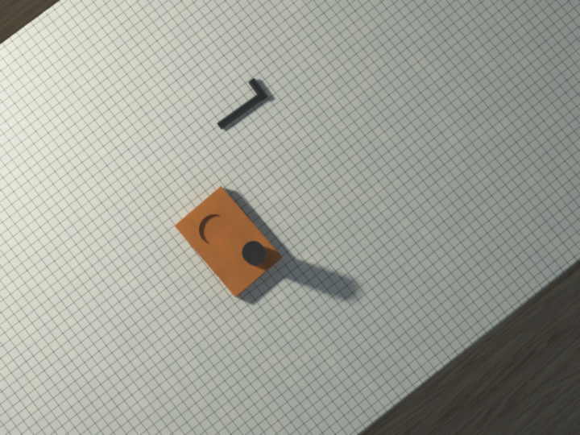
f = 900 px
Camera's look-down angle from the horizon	85°
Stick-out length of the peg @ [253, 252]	5.0 centimetres
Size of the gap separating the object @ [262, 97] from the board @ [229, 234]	5.9 centimetres
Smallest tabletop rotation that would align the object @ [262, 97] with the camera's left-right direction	36°
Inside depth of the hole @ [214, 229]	0.4 centimetres
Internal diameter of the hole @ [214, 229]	3.1 centimetres
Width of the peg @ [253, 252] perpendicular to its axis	2.2 centimetres
